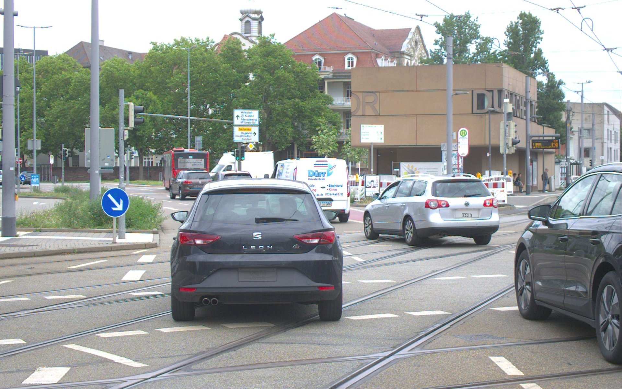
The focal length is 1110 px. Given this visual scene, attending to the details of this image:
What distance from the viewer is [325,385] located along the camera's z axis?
26.1ft

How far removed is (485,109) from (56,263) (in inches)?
1896

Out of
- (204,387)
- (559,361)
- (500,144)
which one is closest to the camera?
(204,387)

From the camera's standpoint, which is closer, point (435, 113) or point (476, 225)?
point (476, 225)

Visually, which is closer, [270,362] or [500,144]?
[270,362]

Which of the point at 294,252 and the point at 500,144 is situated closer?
the point at 294,252

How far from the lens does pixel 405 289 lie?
565 inches

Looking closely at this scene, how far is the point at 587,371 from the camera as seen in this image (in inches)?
338

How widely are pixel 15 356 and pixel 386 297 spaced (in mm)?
5366

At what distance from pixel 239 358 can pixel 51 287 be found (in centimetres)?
609

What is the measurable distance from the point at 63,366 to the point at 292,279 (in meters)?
2.27

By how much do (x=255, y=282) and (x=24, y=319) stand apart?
2.76m

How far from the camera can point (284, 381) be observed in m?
8.08

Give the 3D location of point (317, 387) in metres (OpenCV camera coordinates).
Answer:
(0.06, 1.39, 7.90)

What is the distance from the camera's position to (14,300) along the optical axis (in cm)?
1295

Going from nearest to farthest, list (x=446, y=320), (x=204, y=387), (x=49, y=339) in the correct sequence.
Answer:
(x=204, y=387), (x=49, y=339), (x=446, y=320)

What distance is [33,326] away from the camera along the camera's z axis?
10785 mm

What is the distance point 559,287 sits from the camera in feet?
34.0

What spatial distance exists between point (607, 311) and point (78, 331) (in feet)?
16.2

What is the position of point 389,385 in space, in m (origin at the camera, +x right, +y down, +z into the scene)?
(0.58, 1.40, 8.04)

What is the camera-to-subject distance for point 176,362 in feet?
29.6

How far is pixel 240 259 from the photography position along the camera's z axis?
10.2 metres

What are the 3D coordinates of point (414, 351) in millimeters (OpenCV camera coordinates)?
(893, 1354, 9376)
